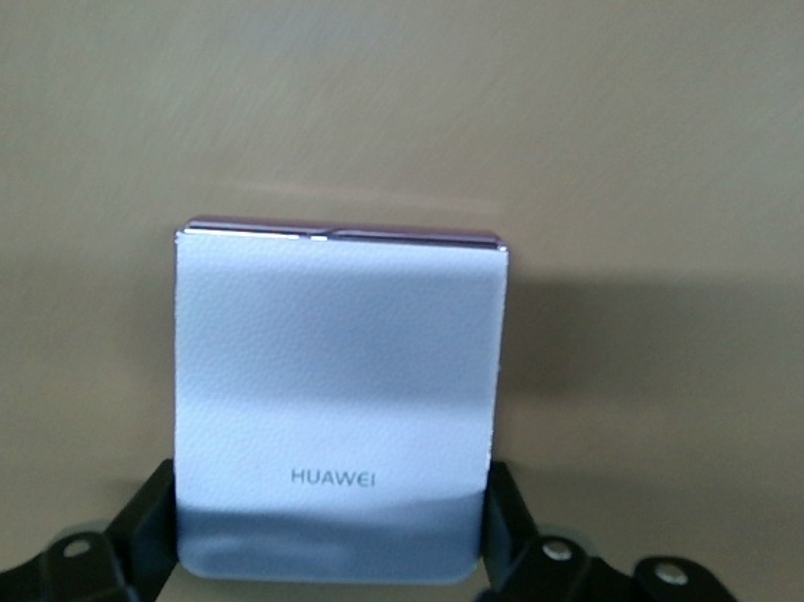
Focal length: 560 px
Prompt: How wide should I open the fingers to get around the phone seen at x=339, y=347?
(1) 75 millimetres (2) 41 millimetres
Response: 1

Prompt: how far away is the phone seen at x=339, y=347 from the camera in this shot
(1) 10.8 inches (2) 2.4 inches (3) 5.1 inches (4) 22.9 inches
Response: 3

